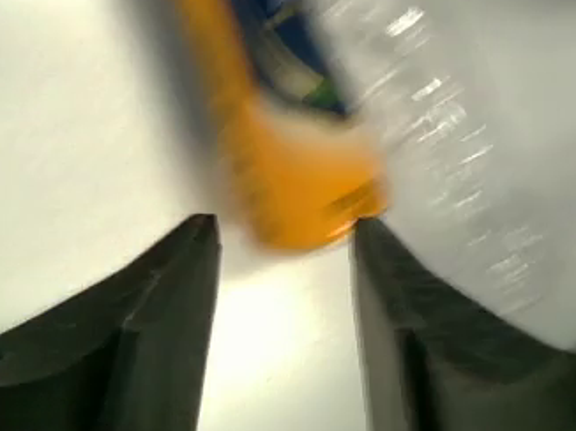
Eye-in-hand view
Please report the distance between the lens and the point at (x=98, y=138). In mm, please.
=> It's about 286mm away.
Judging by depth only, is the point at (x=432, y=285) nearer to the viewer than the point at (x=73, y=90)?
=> yes
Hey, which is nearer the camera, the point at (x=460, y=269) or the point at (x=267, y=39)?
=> The point at (x=267, y=39) is nearer.
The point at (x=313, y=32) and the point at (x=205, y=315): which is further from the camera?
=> The point at (x=313, y=32) is the farther one.
